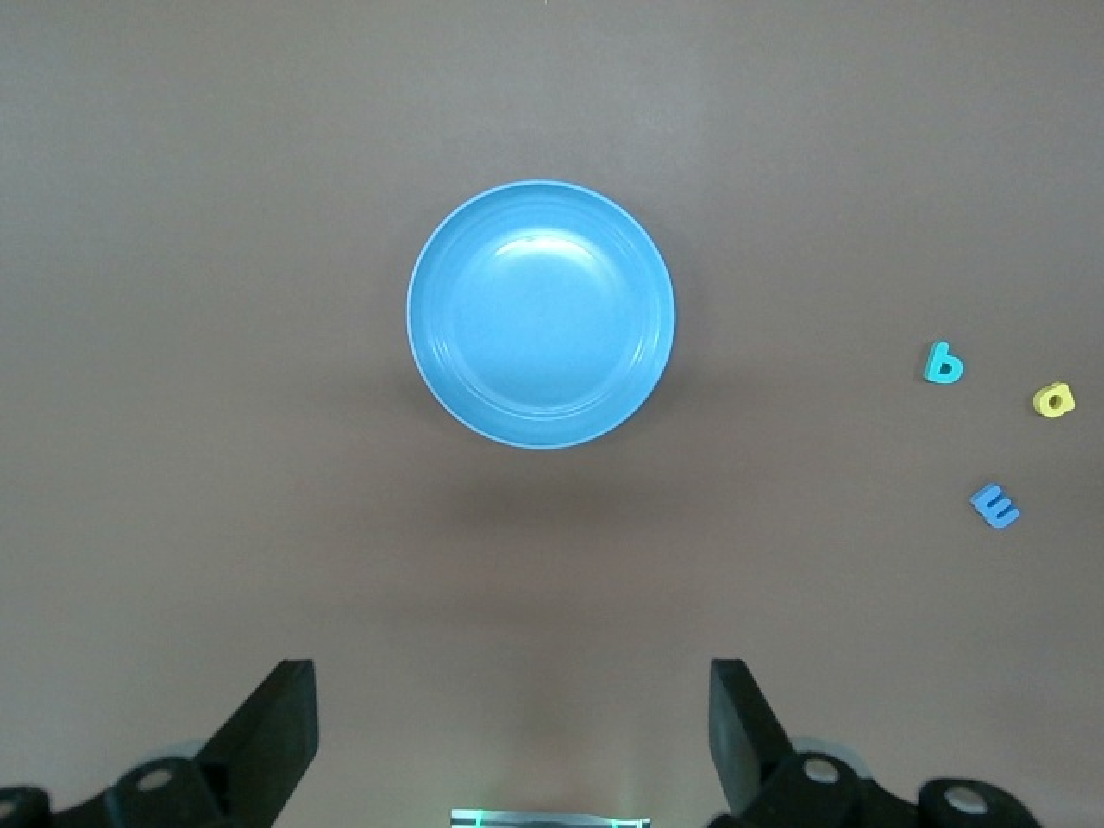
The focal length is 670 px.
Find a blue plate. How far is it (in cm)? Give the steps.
Position in the image: (542, 301)
Edge pixels: (407, 314), (675, 314)
Apparent size = 675 - 407 = 268 px
Physical size ≈ 19.6 cm
Distance = focal length × physical size / apparent size = 670 × 19.6 / 268 = 49.0 cm
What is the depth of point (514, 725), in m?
0.62
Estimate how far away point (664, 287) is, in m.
0.48
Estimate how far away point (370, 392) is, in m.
0.53
